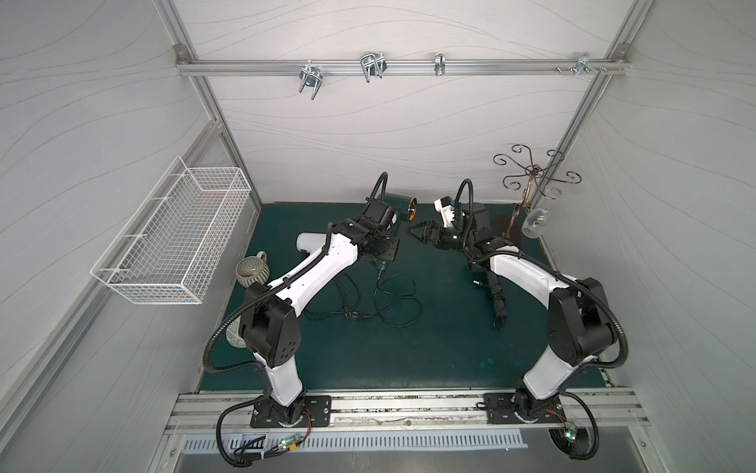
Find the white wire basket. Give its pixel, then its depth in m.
(174, 248), 0.701 m
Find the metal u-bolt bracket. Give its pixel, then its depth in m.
(373, 64), 0.790 m
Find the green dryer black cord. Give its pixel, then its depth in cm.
(355, 317), 91.4 cm
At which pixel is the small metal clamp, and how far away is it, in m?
(439, 66), 0.800 m
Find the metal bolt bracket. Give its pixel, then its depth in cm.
(583, 64), 78.2 cm
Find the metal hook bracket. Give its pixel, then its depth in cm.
(308, 73), 79.6 cm
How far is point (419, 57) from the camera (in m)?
0.830
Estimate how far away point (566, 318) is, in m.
0.470
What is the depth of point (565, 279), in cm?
52.2
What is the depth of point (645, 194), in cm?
74.0
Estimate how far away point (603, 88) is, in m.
0.878
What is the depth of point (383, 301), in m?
0.957
